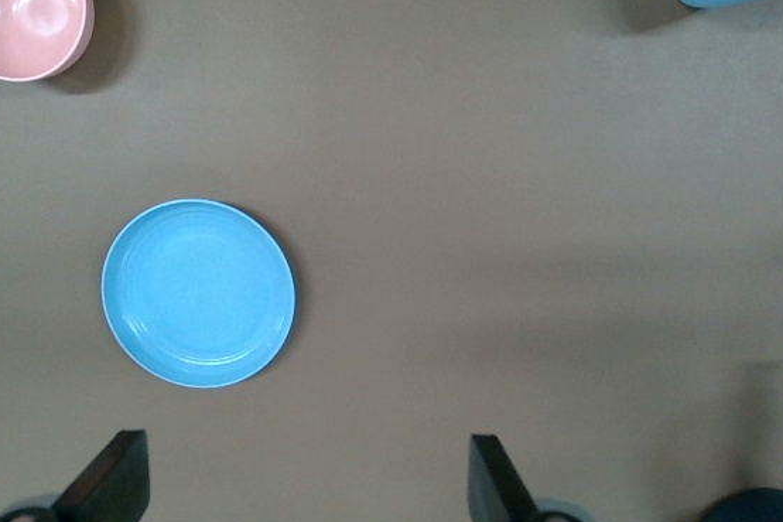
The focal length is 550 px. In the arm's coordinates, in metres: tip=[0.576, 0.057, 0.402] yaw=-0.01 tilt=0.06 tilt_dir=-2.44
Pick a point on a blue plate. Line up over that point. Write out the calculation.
Blue plate: pixel (197, 280)
Spot straight below the gripper: (352, 246)
Gap right in the image: about -0.164 m
Gap up in the image: about -0.036 m
Image right, in the arm's axes = (cos(yaw), sin(yaw)) = (cos(-0.01), sin(-0.01)) = (1.000, -0.010)
Image up, in the arm's axes = (-sin(yaw), cos(yaw)) = (0.010, 1.000)
Move = gap right * image right + gap up * image up = -0.164 * (1.000, -0.010) + (-0.036) * (0.010, 1.000) = (-0.164, -0.034) m
Target = tip + move = (0.576, 0.057) + (-0.164, -0.034) = (0.412, 0.023) m
Length of the move = sqrt((-0.164)^2 + (-0.034)^2) = 0.167 m
Already lined up (within 0.02 m)? 0.167 >= 0.02, so no
